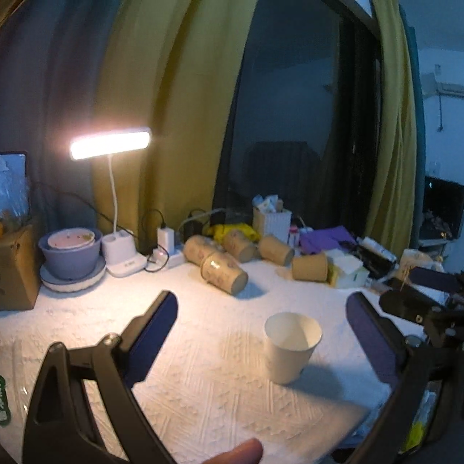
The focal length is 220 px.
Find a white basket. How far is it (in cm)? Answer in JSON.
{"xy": [274, 223], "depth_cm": 69.0}
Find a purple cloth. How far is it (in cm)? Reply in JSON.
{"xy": [327, 239], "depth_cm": 73.3}
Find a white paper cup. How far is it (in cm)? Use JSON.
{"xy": [292, 335], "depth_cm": 27.9}
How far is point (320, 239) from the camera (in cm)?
72.9
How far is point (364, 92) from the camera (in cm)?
106.6
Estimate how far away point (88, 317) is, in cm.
28.2
